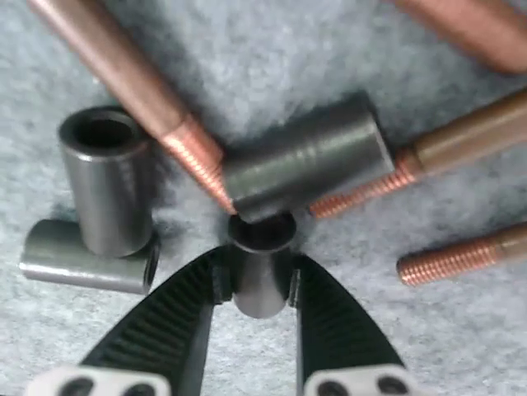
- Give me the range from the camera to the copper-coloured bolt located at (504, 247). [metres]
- 0.110 m
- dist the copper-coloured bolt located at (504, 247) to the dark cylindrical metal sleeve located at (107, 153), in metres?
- 0.112 m
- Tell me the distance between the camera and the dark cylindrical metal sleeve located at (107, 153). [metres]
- 0.086 m
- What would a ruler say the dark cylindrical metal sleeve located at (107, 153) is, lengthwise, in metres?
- 0.042 m
